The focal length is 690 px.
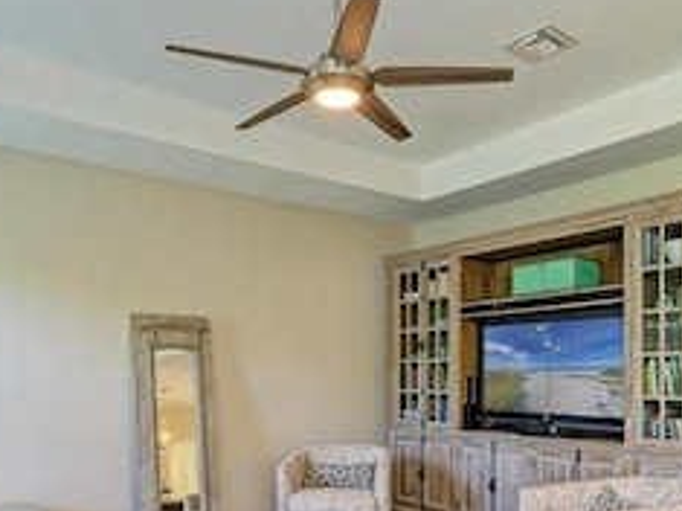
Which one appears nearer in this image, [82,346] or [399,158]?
[82,346]

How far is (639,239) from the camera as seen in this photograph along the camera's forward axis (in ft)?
13.8

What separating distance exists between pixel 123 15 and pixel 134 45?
0.26 metres

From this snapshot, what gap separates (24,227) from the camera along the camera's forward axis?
4221mm

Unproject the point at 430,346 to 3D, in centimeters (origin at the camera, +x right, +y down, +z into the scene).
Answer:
(71, 77, 546)

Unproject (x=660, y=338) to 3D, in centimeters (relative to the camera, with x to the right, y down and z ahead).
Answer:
(186, 52, 402)

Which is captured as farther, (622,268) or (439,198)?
(439,198)

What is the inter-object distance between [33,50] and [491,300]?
11.2 feet

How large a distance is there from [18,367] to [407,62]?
2.84 meters

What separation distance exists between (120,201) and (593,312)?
3.19 m

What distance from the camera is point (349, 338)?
562cm

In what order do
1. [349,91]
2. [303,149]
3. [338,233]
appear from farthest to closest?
[338,233] → [303,149] → [349,91]

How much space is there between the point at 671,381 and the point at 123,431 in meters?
3.39

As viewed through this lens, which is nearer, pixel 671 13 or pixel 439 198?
pixel 671 13

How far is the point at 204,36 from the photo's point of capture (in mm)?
3511

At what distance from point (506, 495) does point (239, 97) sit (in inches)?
122

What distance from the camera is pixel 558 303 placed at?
15.6 feet

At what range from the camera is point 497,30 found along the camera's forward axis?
350 cm

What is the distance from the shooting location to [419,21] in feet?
11.2

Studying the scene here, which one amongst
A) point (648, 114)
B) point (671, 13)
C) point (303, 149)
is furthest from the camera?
point (303, 149)

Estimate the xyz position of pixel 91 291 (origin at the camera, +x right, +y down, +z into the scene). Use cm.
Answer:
(-161, 27, 441)

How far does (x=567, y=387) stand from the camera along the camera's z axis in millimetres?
4620

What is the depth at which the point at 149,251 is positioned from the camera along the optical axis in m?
4.68
